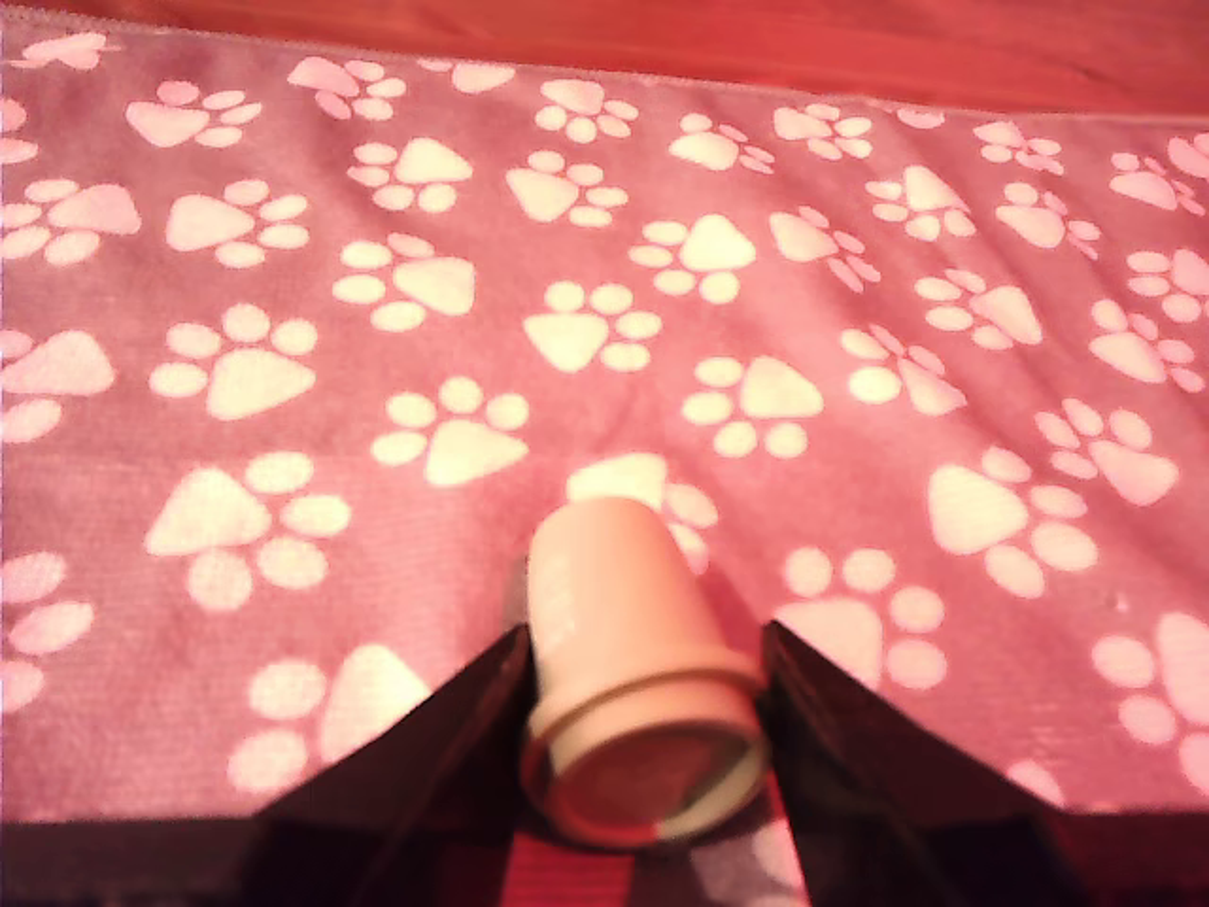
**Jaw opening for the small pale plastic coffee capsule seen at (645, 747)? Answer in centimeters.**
3.0 centimeters

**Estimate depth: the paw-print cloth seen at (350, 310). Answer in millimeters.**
189 millimeters

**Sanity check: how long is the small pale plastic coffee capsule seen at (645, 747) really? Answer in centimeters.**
5.2 centimeters

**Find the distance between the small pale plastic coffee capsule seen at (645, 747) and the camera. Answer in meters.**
0.105 meters

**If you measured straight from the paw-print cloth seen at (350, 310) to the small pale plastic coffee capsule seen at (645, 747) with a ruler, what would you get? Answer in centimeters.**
12.5 centimeters

